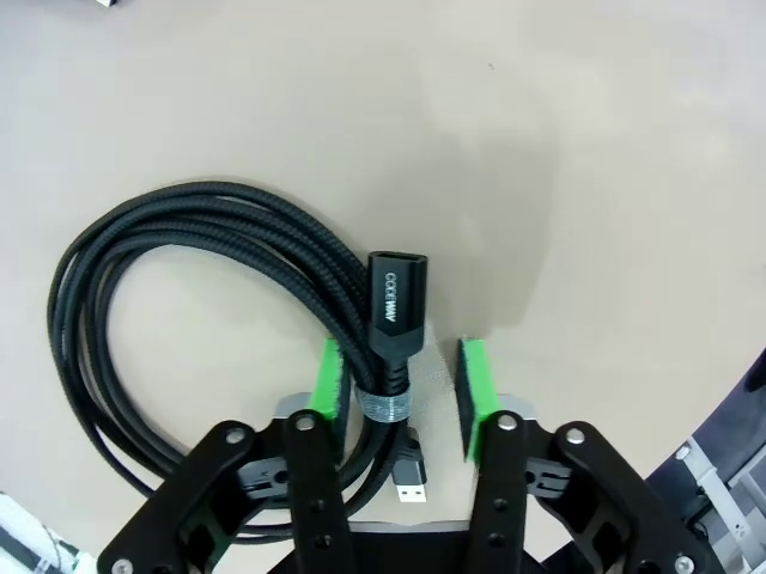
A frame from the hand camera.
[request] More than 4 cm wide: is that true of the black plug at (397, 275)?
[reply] No.
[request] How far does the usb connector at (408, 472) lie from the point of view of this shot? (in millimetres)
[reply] The usb connector at (408, 472) sits about 168 mm away.
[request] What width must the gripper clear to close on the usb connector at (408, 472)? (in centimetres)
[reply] About 1.2 cm, judging by the image.
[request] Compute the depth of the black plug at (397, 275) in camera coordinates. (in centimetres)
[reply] Roughly 12.4 cm from the viewpoint.
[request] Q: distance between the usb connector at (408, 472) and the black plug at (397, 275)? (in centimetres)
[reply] roughly 9.0 cm
